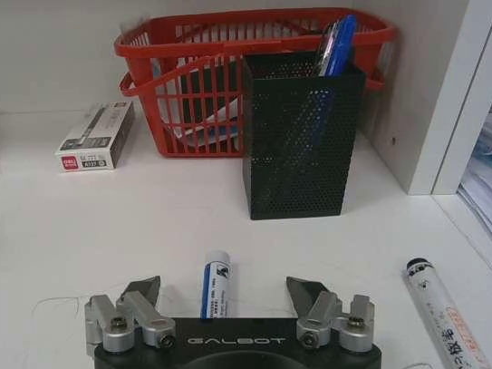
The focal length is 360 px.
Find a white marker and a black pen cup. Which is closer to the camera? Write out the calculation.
White marker: at (451, 334), depth ≈ 17.5 cm
Black pen cup: at (297, 134), depth ≈ 24.0 cm
Comparison: 17.5 < 24.0
Answer: white marker
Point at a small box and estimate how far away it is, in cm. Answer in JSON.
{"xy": [94, 134], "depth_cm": 38.3}
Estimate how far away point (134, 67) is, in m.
0.309
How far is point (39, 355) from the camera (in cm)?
19.4
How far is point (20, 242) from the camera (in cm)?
27.6
